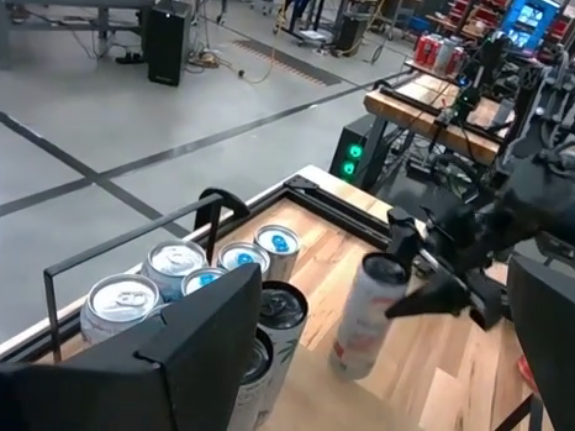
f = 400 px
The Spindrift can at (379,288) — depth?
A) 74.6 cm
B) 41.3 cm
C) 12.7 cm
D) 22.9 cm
B

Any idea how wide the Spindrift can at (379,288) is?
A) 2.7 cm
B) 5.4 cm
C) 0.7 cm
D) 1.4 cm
B

